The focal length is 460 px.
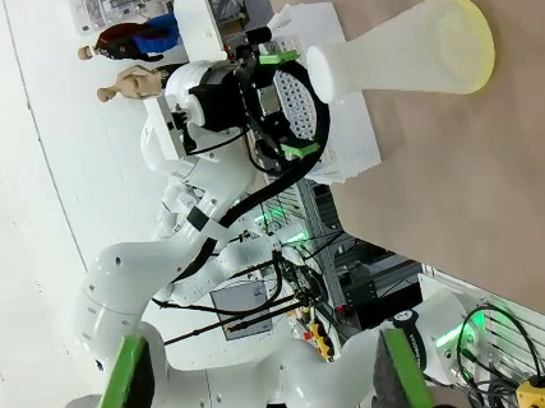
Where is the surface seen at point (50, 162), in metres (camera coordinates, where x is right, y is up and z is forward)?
(-2.132, 0.421, 4.108)

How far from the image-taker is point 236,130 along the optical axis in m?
0.55

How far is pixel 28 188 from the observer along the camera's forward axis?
4.04m

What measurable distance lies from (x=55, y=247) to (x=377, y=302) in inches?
127.89

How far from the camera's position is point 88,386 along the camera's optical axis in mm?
4261

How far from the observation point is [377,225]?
82.8cm

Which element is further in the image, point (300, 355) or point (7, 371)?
point (7, 371)

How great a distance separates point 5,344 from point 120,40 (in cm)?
317.9

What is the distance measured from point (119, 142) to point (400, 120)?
161.97 inches

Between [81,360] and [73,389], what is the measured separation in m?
0.35

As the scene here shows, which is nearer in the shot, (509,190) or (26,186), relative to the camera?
(509,190)

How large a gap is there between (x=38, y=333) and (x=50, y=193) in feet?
4.65

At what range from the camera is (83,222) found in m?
4.24

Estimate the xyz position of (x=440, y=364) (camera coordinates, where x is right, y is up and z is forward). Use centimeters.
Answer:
(32.6, -30.2, 81.1)

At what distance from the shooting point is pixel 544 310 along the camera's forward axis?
42.8cm

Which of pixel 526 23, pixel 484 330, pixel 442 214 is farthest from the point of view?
pixel 484 330

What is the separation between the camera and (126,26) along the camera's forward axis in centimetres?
384.5

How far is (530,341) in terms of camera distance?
0.66m

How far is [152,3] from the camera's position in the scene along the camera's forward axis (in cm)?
436.4

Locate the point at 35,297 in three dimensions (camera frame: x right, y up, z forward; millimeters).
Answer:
(-2330, -907, 4080)

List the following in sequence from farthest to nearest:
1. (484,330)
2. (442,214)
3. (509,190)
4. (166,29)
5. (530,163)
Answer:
(166,29)
(484,330)
(442,214)
(509,190)
(530,163)

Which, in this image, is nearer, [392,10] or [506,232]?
[506,232]

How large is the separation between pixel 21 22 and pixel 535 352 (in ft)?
15.94
